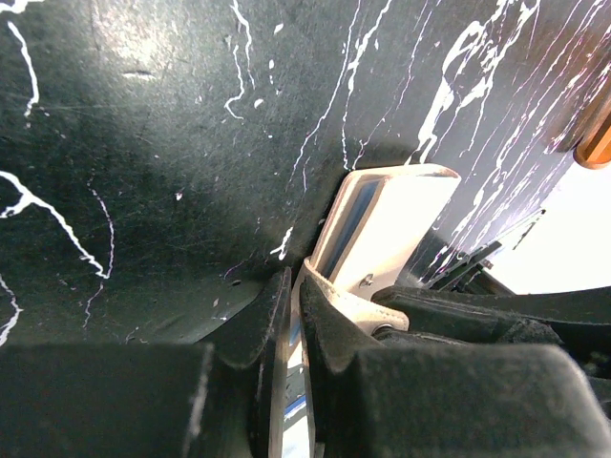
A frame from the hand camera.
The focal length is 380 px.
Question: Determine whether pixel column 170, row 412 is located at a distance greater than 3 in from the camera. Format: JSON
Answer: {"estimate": false}

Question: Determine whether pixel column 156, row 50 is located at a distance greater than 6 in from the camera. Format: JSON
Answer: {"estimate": false}

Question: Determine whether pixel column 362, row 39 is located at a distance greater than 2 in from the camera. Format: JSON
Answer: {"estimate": true}

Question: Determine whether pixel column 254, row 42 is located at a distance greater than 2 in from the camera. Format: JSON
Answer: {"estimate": true}

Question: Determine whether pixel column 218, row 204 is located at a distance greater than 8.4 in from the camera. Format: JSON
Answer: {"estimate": false}

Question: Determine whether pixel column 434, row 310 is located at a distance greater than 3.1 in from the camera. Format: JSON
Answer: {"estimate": true}

